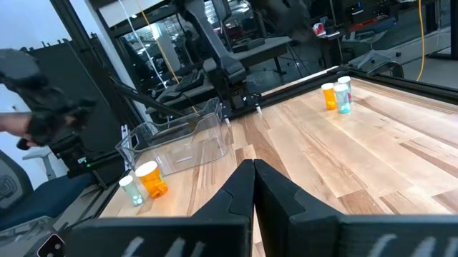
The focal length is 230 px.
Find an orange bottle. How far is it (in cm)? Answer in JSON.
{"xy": [148, 171], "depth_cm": 45.1}
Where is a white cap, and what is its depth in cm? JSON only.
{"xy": [328, 86], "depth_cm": 58.1}
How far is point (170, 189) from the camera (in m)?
0.493
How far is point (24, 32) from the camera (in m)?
2.757
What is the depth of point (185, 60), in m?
3.780
